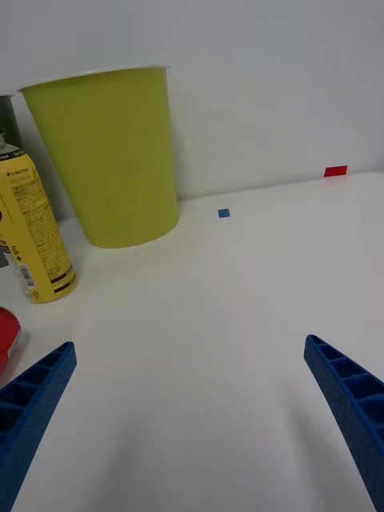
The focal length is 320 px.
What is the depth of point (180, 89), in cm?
52.8
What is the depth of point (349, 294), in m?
0.304
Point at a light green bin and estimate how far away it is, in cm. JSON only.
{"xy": [112, 155], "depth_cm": 40.0}
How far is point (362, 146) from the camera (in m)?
0.596
